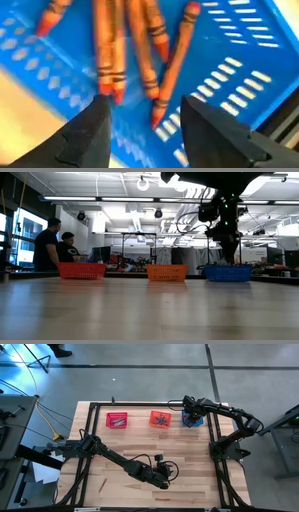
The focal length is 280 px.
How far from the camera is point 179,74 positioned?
0.204 metres

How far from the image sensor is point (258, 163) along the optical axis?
6.3cm

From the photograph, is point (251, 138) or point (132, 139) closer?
point (251, 138)

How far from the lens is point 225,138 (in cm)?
7.4

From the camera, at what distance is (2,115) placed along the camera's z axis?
0.173 m

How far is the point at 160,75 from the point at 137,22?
0.044 m

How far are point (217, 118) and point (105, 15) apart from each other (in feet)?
0.342

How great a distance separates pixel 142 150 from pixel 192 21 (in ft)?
0.291

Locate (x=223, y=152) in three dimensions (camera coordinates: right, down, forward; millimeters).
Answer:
(18, 17, 75)

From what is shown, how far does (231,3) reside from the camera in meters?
0.166

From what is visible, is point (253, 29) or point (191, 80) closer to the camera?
point (253, 29)

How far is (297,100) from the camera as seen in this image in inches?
9.22

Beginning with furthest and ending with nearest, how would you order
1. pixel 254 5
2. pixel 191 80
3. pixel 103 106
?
pixel 191 80 → pixel 254 5 → pixel 103 106

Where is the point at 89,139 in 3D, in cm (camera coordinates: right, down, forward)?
(-1.5, 1.4, 6.9)

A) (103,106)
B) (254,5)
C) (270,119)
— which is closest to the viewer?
(103,106)

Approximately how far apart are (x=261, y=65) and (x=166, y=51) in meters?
0.061

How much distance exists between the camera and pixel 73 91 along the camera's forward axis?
0.155 metres

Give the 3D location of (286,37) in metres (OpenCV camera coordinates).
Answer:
(0.074, -0.025, 0.157)

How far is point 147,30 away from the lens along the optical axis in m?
0.181

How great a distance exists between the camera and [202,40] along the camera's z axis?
7.90 inches

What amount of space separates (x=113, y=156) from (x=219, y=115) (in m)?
0.073

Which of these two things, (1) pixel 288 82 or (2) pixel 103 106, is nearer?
(2) pixel 103 106

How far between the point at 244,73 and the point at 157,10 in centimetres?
7.1
